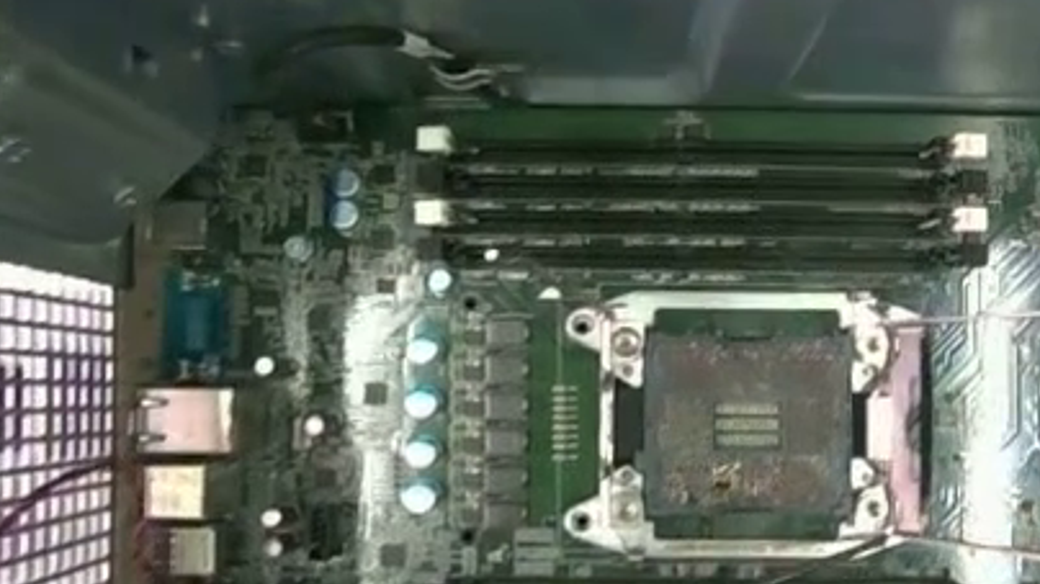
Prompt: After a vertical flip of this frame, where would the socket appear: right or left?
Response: right

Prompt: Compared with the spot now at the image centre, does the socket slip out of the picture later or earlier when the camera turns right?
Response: later

